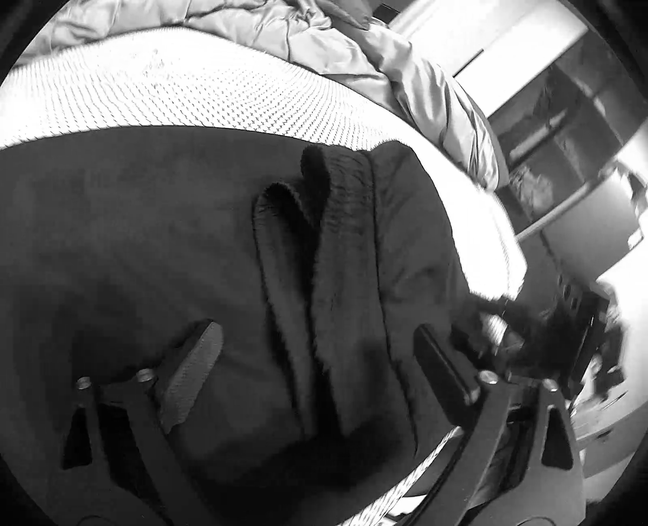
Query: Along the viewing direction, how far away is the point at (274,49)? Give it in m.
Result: 0.427 meters
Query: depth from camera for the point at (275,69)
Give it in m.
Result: 0.393 meters
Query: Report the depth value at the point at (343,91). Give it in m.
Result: 0.528 meters
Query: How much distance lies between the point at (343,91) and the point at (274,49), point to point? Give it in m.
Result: 0.206 meters
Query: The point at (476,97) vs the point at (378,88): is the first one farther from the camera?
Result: Yes
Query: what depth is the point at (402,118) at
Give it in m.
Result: 0.692 meters
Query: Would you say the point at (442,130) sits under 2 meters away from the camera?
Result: Yes
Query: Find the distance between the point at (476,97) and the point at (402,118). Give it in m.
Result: 1.881 meters
